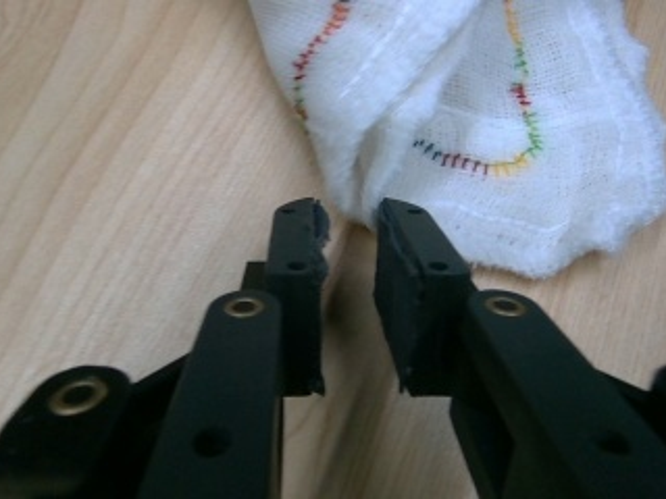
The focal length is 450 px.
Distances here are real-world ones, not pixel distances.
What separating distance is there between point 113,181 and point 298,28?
66 millimetres

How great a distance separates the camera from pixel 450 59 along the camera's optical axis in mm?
102

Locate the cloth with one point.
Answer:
[500, 102]

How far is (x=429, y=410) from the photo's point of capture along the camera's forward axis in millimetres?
101

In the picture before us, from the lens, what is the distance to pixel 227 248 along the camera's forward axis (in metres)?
0.116

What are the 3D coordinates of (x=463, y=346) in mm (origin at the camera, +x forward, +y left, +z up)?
(76, -22, -16)

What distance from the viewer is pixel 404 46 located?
10.1 cm

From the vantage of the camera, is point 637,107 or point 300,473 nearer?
point 300,473

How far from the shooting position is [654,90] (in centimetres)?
13.6

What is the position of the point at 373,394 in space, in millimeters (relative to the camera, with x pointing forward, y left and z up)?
(103, -9, -33)

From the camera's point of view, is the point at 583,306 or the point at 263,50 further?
the point at 263,50

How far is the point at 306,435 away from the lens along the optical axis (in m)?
0.099

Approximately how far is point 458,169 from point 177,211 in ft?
0.242

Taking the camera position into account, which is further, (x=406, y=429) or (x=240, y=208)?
(x=240, y=208)

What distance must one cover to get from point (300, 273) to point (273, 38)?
0.081 m

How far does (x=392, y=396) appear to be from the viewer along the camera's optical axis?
102 millimetres

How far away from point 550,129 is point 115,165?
120mm

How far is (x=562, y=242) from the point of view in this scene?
0.366 ft
